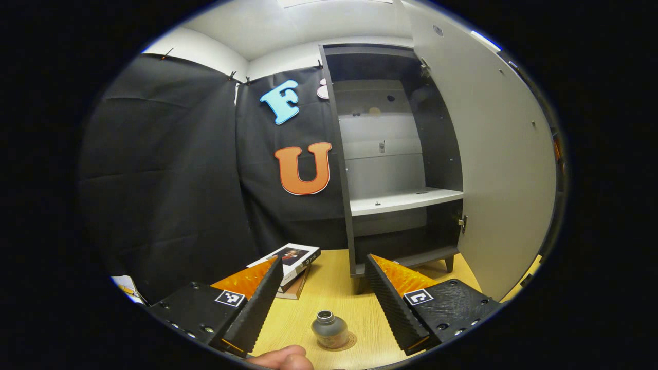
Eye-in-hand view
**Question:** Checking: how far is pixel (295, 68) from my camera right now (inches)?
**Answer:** The camera is 36.4in from pixel (295, 68).

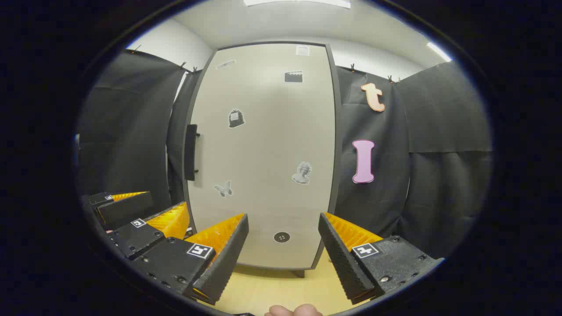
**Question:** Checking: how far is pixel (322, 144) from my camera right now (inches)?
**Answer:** The camera is 11.7in from pixel (322, 144).

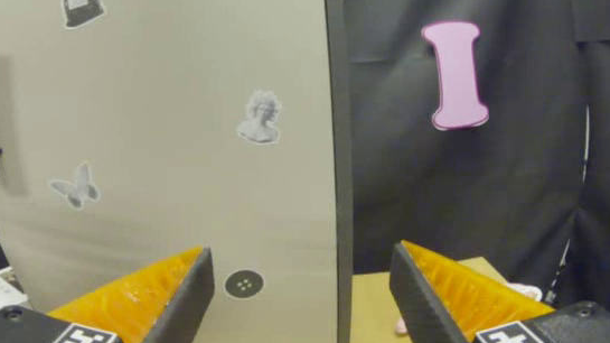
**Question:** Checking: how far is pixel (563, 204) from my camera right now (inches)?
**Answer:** The camera is 34.5in from pixel (563, 204).

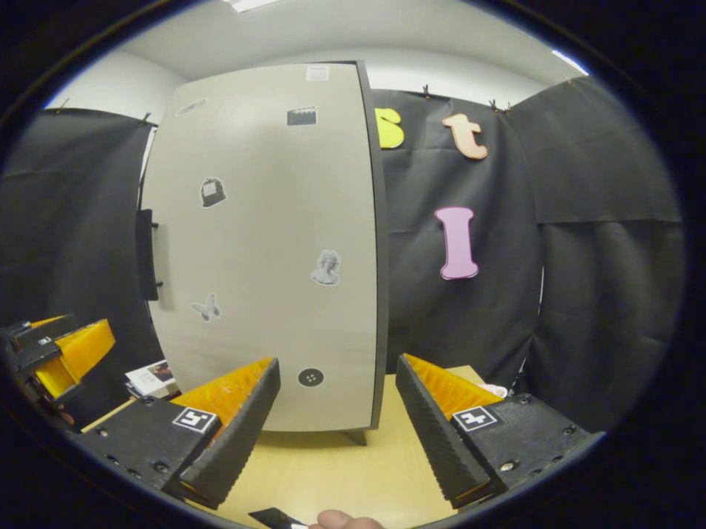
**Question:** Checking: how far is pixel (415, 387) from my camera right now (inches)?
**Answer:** The camera is 4.3in from pixel (415, 387).

